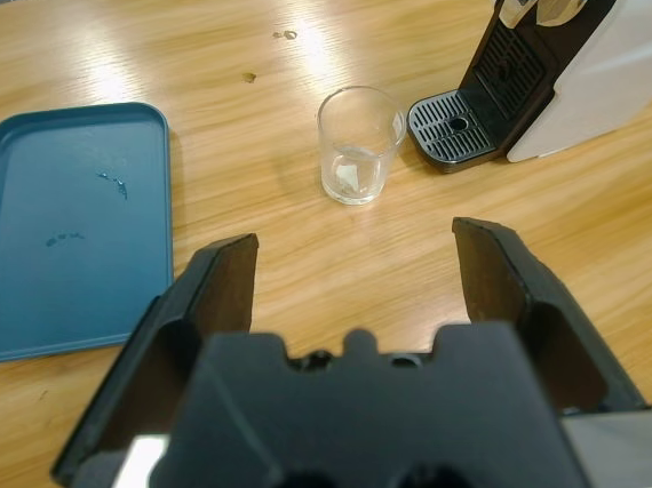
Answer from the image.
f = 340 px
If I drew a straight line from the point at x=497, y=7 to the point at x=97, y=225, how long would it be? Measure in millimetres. 398 millimetres.
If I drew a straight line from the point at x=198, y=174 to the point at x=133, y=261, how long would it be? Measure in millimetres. 102 millimetres.
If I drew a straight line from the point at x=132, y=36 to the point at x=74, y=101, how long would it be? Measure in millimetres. 105 millimetres.
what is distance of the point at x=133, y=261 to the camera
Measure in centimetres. 31.1 centimetres.
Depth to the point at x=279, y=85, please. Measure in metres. 0.396 metres.
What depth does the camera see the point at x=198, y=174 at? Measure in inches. 13.7 inches.
